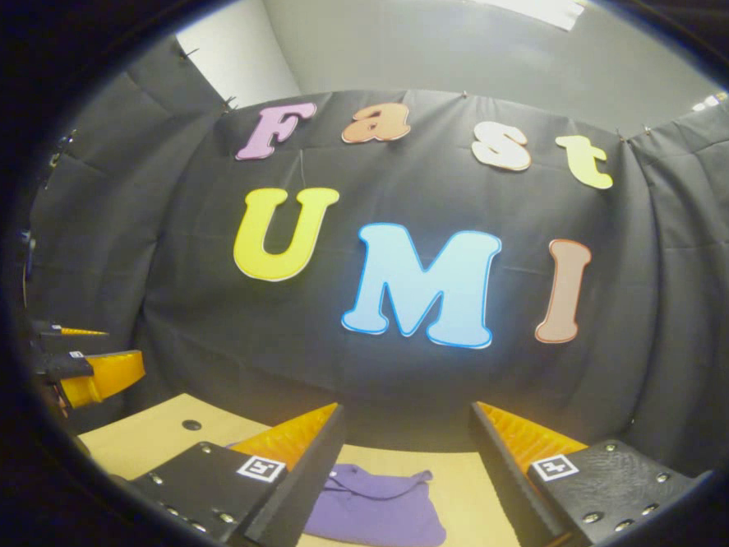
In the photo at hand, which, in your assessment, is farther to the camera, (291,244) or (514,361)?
(291,244)

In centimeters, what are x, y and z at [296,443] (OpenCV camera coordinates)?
(-3.4, 8.1, 8.9)

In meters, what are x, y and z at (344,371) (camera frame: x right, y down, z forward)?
(-0.054, 0.259, 0.584)

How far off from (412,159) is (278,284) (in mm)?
527

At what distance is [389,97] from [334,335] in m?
0.94

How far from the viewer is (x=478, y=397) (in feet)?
1.71

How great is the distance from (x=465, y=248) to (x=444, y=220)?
0.10 meters

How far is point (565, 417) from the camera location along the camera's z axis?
464 mm

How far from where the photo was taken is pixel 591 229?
532 millimetres

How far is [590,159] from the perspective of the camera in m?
0.56

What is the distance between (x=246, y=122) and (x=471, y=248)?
1.04m

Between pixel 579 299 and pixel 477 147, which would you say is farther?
pixel 477 147

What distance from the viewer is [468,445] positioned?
1.640 feet

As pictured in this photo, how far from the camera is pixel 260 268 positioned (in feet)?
2.23

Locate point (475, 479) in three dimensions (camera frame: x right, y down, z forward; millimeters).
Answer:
(220, 527, 378)

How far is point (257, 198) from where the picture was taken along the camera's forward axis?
744 millimetres

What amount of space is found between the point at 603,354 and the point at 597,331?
0.09 m

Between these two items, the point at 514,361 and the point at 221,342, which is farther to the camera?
the point at 221,342

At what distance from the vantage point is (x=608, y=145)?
0.55 meters

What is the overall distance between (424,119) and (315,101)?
1.533 ft

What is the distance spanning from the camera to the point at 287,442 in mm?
90
